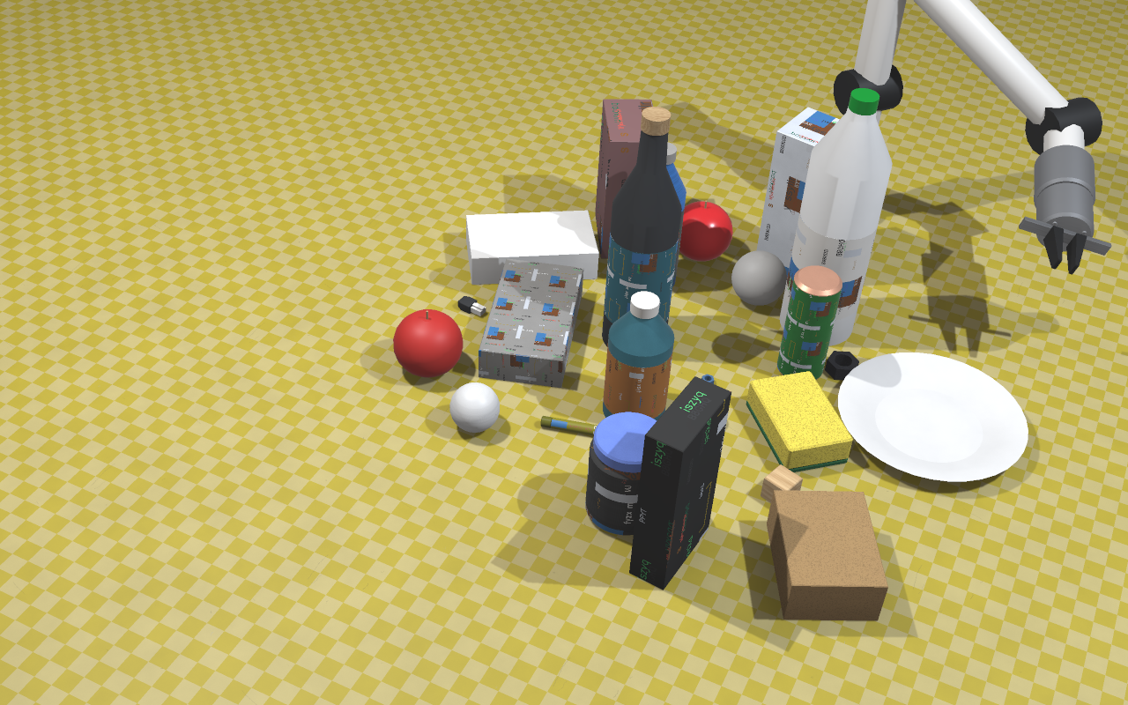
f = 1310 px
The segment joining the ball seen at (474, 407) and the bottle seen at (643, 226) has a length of 26 cm.
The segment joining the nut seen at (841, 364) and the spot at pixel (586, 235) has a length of 35 cm.
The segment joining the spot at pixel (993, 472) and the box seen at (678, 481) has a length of 41 cm.
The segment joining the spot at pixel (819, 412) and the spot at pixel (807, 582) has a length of 25 cm.
